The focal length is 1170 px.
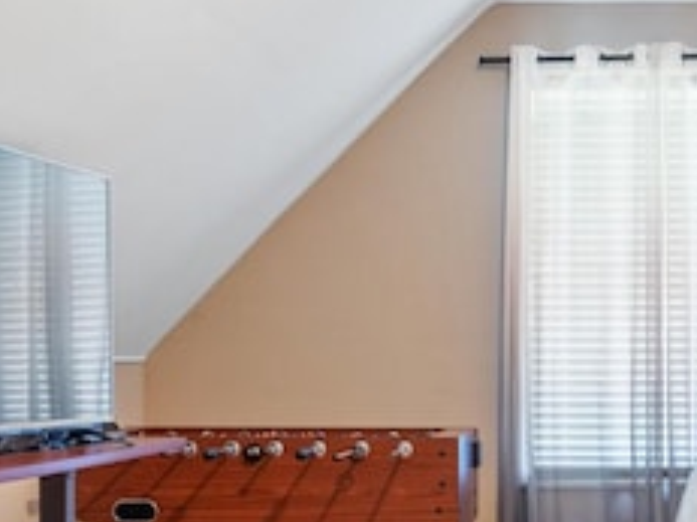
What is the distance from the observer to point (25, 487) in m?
4.32

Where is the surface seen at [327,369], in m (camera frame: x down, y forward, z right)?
(0.43, 4.66, -0.07)

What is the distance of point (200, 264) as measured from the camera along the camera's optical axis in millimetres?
4524

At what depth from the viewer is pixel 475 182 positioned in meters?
4.59

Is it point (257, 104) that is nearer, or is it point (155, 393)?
point (257, 104)

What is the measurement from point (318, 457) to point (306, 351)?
80 cm

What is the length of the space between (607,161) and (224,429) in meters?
1.74

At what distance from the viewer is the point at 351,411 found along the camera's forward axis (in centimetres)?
462

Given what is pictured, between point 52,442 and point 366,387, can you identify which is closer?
point 52,442

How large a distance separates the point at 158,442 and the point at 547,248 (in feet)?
5.83

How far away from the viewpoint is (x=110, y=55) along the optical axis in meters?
3.03

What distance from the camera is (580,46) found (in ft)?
14.7

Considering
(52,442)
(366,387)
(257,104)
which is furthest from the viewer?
(366,387)

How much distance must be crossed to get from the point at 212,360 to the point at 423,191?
1.06m

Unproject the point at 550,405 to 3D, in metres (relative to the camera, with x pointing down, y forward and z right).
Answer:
(0.55, 4.34, 0.76)

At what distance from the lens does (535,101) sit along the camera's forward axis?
4.47 meters

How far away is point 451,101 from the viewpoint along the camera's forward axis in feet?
15.2

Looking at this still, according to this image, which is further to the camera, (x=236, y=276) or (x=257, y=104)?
(x=236, y=276)

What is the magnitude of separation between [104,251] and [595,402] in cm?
190

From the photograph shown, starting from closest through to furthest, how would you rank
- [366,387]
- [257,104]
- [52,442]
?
[52,442] → [257,104] → [366,387]

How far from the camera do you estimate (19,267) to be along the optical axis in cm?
306

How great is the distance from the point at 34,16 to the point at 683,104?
2.53m

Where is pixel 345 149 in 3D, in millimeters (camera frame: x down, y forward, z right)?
(-434, 4710, 2)
